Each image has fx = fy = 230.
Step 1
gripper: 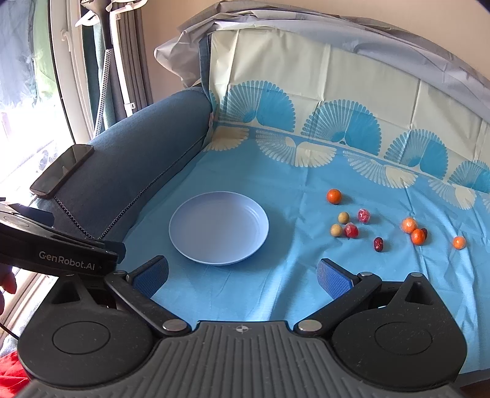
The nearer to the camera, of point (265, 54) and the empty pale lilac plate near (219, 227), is the empty pale lilac plate near (219, 227).
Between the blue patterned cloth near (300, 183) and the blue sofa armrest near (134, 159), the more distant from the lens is the blue patterned cloth.
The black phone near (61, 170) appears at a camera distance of 0.349 meters.
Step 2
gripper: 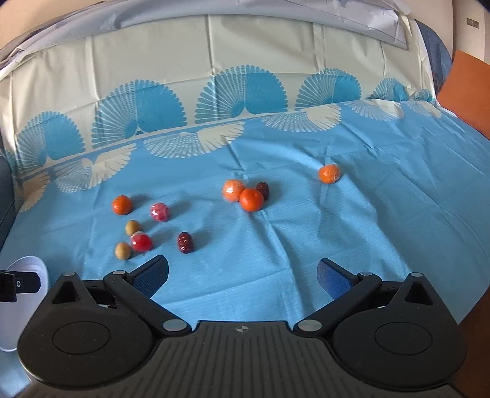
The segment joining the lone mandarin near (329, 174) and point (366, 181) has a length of 0.084 meters.
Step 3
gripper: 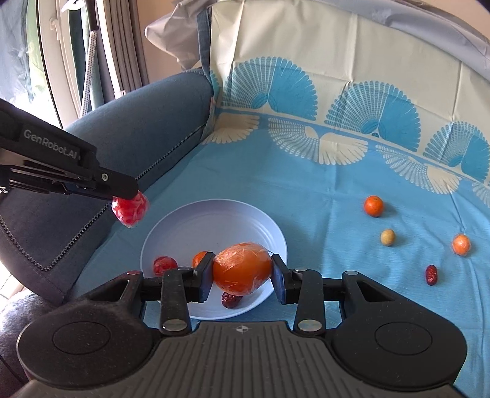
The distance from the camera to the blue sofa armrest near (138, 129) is 0.392 meters.
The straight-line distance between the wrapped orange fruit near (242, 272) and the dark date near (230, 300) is 0.155 meters.
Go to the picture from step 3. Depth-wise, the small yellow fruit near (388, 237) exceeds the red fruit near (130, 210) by 0.128 meters.
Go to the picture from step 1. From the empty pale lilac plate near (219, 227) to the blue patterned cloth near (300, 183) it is 0.254 meters.
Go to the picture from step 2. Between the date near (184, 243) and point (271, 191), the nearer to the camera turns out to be the date near (184, 243).
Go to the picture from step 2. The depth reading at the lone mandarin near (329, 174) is 0.382 meters.
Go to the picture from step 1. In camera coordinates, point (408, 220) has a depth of 0.447 meters.
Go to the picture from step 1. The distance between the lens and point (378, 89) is 0.568 meters.
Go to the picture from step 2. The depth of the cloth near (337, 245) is 0.295 meters.
